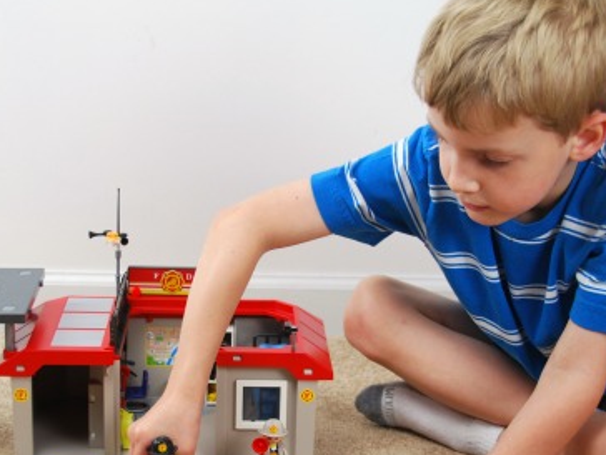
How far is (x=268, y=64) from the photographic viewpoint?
1.42 metres

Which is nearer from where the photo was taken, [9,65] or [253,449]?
[253,449]

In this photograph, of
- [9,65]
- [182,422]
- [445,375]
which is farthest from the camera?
[9,65]

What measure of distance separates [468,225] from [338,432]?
1.07 ft

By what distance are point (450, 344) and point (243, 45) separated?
50cm

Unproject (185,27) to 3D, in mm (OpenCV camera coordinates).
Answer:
(-150, -255, 1405)

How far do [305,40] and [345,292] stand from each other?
0.35 meters

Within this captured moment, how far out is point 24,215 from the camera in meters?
1.45

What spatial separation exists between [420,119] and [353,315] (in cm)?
35

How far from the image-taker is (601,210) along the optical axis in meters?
0.94

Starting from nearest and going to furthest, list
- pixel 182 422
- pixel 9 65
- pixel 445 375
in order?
pixel 182 422
pixel 445 375
pixel 9 65

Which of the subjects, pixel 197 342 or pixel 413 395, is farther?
pixel 413 395

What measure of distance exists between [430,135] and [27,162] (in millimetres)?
640

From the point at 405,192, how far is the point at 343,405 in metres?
0.36

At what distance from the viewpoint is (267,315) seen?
121 cm

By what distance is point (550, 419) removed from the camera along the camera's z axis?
3.14 ft

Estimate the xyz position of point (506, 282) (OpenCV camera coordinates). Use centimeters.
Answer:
(19, 5, 104)

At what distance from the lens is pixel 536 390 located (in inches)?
38.2

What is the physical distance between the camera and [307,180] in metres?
1.07

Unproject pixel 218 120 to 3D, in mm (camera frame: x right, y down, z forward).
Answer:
(-110, -139, 1434)

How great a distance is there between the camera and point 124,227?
4.79ft

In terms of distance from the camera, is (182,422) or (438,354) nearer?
(182,422)

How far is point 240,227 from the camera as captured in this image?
1042 millimetres
